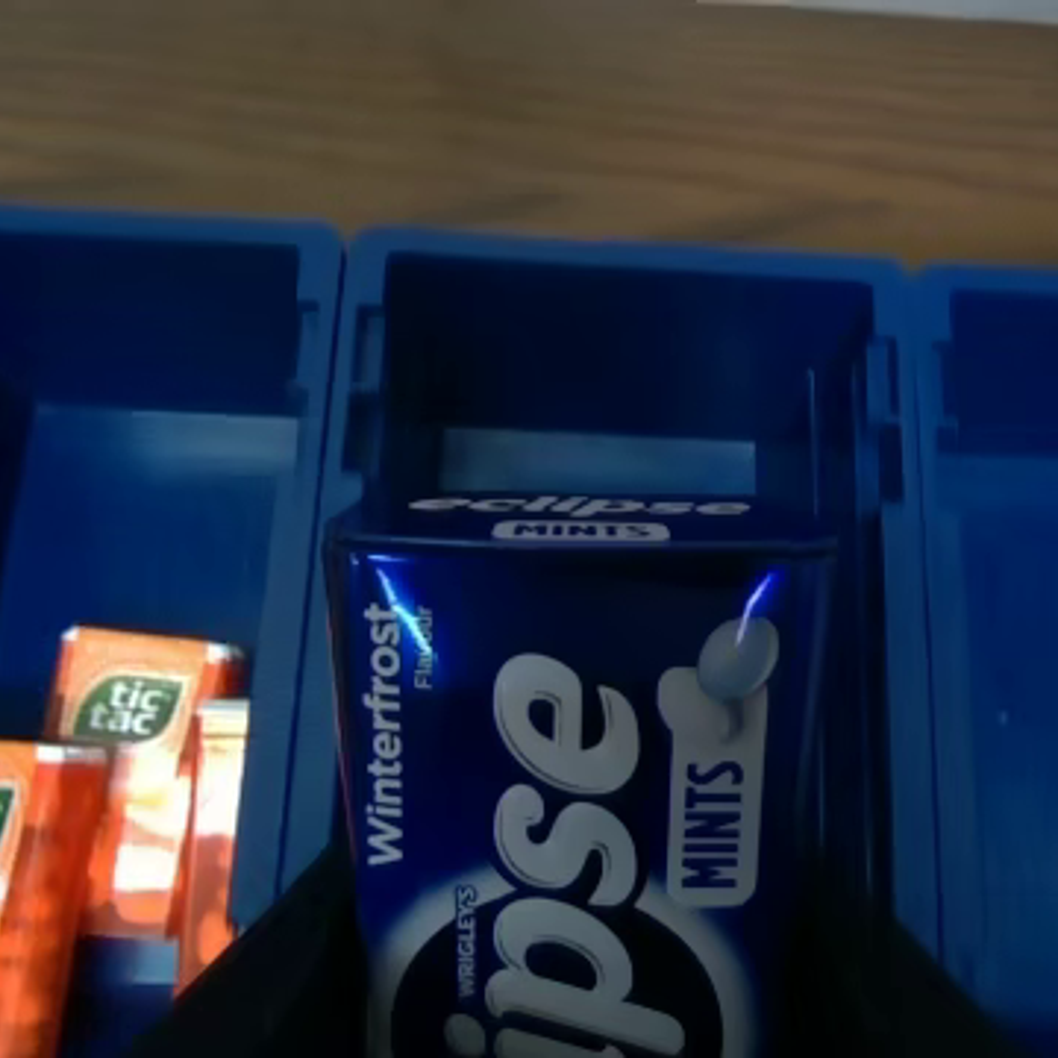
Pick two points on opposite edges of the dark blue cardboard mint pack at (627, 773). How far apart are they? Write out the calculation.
Physical size ≈ 3.5 cm
Opposite edges: (341, 776), (811, 772)
Size in pixels = √((811 − 341)² + (776 − 772)²) = 470 px
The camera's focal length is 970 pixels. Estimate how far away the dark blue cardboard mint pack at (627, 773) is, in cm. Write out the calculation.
Distance from the camera = focal length × physical size ÷ size in pixels = 970 × 3.5 ÷ 470 = 7.2 cm
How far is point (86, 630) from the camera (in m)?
0.204
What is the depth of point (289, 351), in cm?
19.8
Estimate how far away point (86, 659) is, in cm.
20.2
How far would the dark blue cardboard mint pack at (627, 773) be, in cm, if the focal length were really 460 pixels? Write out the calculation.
Distance from the camera = focal length × physical size ÷ size in pixels = 460 × 3.5 ÷ 470 = 3.4 cm
